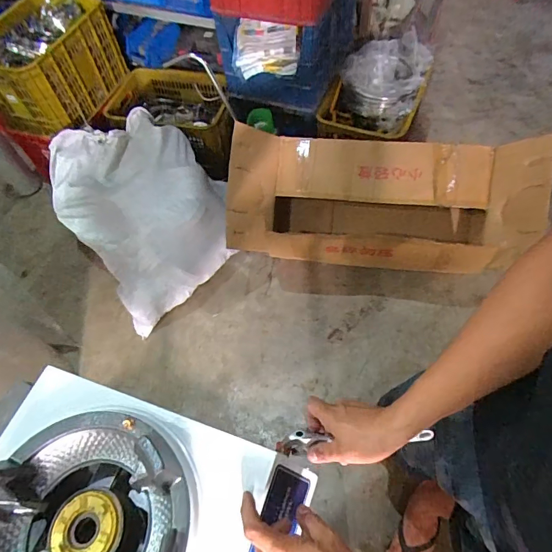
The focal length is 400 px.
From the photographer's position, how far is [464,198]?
1.372 metres

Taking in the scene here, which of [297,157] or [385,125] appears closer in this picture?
[297,157]

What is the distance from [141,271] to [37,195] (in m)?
0.915

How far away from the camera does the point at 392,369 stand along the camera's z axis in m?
1.413

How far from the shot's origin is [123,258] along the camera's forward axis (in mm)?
1400

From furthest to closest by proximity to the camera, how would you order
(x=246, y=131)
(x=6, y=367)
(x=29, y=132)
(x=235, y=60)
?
1. (x=29, y=132)
2. (x=235, y=60)
3. (x=246, y=131)
4. (x=6, y=367)

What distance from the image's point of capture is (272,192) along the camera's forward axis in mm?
1466

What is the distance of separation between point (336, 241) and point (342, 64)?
2.873 feet

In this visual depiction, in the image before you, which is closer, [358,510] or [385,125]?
[358,510]

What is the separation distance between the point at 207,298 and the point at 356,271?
59.8cm

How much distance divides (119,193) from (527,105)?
77.66 inches

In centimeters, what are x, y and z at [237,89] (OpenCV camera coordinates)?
(-16.1, -78.4, 169.3)

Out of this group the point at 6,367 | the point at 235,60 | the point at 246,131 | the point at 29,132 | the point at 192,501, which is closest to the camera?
the point at 192,501

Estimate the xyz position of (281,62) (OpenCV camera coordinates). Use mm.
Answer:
(20, -801, 1512)

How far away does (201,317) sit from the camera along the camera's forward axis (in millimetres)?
1567

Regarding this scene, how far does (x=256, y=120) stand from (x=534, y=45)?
1.667m

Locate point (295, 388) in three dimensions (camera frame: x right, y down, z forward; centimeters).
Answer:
(6.8, 39.3, 140.7)

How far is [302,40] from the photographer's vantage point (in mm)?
1436

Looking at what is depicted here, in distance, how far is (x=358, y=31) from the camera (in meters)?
1.753

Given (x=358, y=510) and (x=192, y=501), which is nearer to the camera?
(x=192, y=501)

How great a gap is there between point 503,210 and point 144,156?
4.035 ft

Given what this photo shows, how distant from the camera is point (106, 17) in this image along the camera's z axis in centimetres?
164.6

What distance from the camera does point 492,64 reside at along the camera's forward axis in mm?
2082
